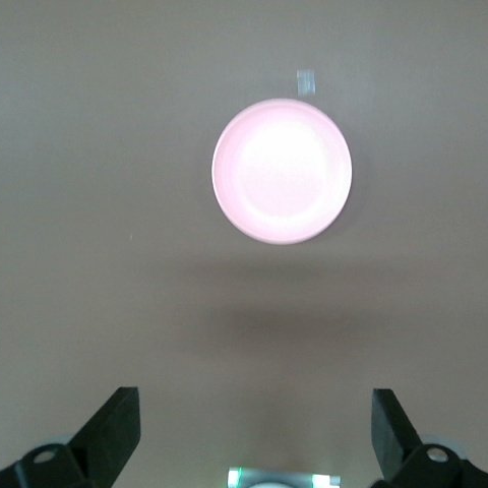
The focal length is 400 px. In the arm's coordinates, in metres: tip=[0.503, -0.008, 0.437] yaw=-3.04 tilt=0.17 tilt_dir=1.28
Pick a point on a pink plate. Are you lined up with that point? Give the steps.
Pink plate: pixel (282, 171)
Where the gripper would land: (293, 219)
Offset right in the picture ≈ -0.016 m
Offset up in the picture ≈ 0.070 m
Picture right, in the arm's axes = (cos(yaw), sin(yaw)) = (cos(-3.04), sin(-3.04)) = (-0.995, -0.101)
Picture up, in the arm's axes = (-sin(yaw), cos(yaw)) = (0.101, -0.995)
Move = offset right × picture right + offset up × picture up = -0.016 × (-0.995, -0.101) + 0.070 × (0.101, -0.995) = (0.023, -0.068) m
Target = tip + move = (0.503, -0.008) + (0.023, -0.068) = (0.526, -0.076) m
Distance to move = √(0.023² + (-0.068)²) = 0.072 m
Lined up (within 0.02 m)? 0.072 ≥ 0.02, so no
